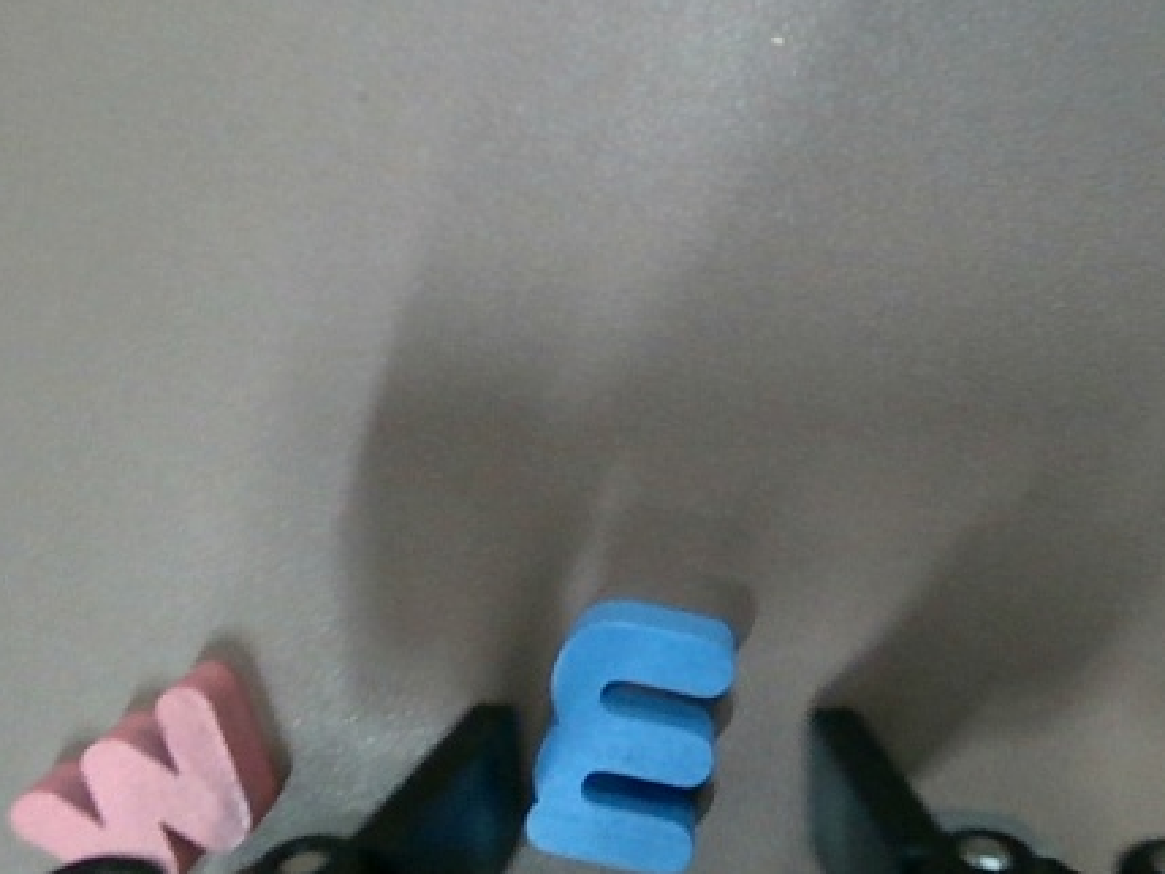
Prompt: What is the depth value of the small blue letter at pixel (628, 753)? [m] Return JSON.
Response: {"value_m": 0.14}

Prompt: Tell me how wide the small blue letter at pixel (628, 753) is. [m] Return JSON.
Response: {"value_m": 0.02}

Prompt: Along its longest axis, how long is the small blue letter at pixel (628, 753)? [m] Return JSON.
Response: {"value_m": 0.04}

